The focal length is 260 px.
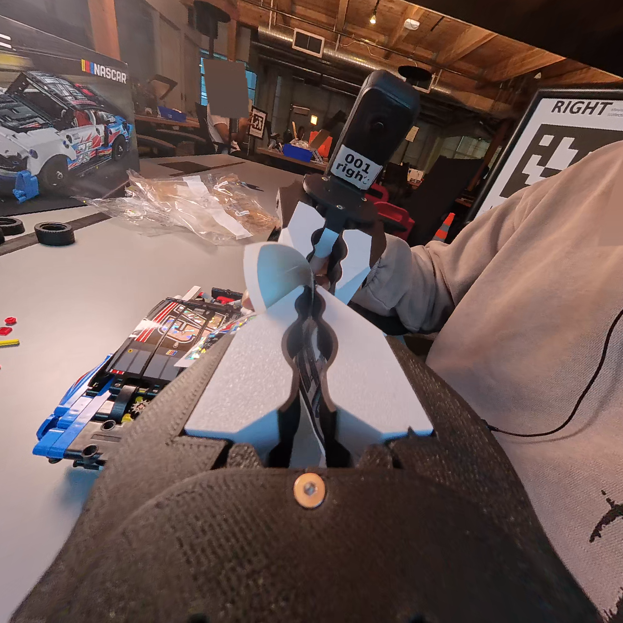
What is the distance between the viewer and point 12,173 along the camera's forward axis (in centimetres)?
42.1

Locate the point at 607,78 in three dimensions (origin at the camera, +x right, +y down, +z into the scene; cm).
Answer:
(401.6, -316.6, 354.5)

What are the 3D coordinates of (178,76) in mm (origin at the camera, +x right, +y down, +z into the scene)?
(-2233, -3951, 4393)

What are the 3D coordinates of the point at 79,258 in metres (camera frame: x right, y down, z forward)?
(-0.342, -0.078, 0.385)

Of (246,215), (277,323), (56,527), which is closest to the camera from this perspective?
(277,323)

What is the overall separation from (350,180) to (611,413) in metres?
0.259

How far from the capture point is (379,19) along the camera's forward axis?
16.156ft

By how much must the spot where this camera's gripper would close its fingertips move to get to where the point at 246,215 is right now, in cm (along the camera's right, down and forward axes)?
(-15.7, -21.7, 48.1)

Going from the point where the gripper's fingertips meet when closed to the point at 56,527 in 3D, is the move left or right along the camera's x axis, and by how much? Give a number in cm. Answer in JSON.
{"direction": "left", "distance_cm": 15.0}

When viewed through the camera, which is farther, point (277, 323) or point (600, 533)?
point (600, 533)

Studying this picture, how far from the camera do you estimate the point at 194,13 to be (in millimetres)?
4394

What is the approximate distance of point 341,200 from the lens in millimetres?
227

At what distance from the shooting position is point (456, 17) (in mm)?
3032

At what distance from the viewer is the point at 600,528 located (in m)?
0.157

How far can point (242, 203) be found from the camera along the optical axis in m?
0.643

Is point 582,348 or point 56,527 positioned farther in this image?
point 582,348

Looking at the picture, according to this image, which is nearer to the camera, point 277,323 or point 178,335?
point 277,323

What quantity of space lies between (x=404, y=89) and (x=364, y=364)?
0.198 meters

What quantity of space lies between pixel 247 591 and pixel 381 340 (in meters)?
0.073

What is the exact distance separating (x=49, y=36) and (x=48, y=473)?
64.0cm

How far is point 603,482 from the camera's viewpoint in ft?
0.536

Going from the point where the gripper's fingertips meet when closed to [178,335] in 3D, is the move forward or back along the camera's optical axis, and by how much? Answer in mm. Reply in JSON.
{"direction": "forward", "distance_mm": 59}

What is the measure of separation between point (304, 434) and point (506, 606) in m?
0.219

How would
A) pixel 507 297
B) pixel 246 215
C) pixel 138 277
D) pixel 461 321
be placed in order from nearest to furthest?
pixel 507 297 < pixel 461 321 < pixel 138 277 < pixel 246 215

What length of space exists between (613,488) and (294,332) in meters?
0.222

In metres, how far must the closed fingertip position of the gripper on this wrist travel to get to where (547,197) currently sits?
0.316

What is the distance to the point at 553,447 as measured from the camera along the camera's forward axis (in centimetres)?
19.2
